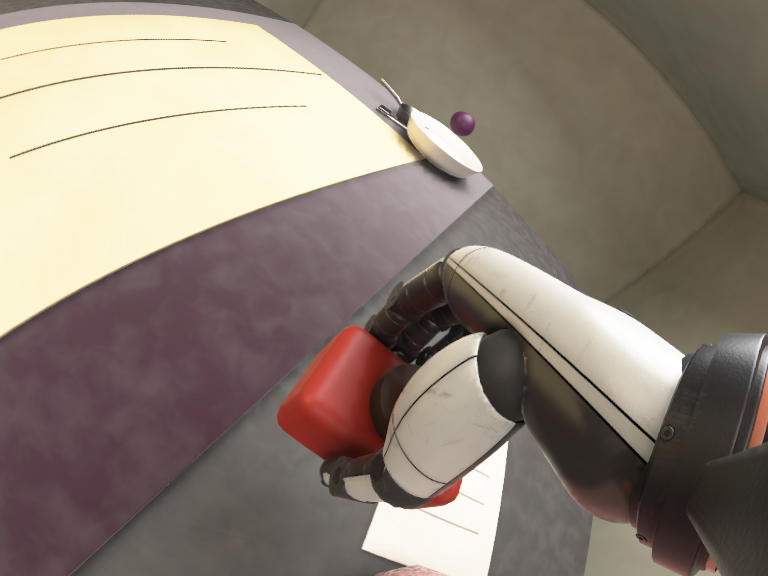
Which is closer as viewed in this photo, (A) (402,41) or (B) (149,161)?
(B) (149,161)

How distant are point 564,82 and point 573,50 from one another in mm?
379

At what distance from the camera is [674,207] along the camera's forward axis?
2.52 meters

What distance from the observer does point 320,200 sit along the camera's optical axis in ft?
1.96

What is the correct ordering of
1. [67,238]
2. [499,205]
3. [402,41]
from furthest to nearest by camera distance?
[402,41] > [499,205] > [67,238]

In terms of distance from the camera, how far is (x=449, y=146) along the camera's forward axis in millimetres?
1207

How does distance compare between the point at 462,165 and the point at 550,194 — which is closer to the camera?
the point at 462,165

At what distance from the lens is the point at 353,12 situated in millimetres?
3145

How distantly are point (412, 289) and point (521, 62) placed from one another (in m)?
3.67

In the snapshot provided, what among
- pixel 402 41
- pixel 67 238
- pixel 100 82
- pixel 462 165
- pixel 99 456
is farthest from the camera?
pixel 402 41

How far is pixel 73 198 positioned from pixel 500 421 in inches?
19.99

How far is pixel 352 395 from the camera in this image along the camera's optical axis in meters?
0.19

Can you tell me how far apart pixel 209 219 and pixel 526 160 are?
3481 millimetres

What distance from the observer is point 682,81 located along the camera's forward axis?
1.74m

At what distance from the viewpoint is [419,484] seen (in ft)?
0.36

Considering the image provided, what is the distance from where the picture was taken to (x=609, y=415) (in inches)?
2.44

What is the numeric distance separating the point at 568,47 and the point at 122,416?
392.5cm

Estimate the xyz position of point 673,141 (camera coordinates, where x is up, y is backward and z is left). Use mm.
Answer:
(1480, -2260, -2925)

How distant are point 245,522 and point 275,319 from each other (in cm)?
24.3

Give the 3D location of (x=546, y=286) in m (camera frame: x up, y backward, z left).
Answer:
(0.001, -0.103, -0.054)

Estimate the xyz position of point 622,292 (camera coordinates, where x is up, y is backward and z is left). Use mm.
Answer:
(-51, -3145, -2709)

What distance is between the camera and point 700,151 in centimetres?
212.7

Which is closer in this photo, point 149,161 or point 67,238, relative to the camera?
point 67,238
